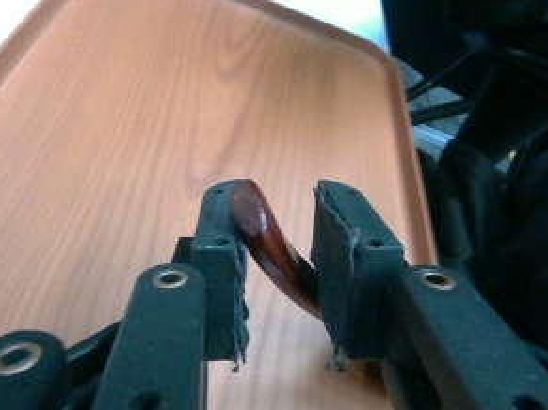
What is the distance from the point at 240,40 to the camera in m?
0.315

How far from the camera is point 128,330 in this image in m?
0.059

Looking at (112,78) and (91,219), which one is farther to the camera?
(112,78)

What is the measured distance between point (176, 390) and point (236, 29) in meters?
0.318

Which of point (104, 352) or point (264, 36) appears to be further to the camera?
point (264, 36)

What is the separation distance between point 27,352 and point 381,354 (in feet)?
0.214

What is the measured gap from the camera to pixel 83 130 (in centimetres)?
21.4

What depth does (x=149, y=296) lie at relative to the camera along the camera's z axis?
0.066 meters

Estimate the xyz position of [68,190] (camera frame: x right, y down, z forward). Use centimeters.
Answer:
(-10.0, -0.7, 19.1)

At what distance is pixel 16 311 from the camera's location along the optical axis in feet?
0.504

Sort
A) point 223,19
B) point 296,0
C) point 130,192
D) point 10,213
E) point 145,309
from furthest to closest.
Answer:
point 296,0
point 223,19
point 130,192
point 10,213
point 145,309

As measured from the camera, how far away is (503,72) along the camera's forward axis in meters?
0.420

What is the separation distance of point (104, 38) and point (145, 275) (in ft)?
0.796

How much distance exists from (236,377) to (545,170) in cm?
28.0

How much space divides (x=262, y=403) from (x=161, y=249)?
82 millimetres

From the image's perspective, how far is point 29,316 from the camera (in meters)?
0.155

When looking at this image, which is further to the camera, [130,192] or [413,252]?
[413,252]

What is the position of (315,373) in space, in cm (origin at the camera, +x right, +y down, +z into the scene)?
(1.8, 7.7, 18.8)

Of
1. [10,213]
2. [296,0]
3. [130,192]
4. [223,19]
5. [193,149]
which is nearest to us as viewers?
[10,213]

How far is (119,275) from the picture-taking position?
178mm

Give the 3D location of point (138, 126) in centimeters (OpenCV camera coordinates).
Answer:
(-7.8, -4.5, 22.9)

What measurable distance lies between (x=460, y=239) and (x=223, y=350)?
0.863 feet

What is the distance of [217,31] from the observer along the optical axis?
311 mm
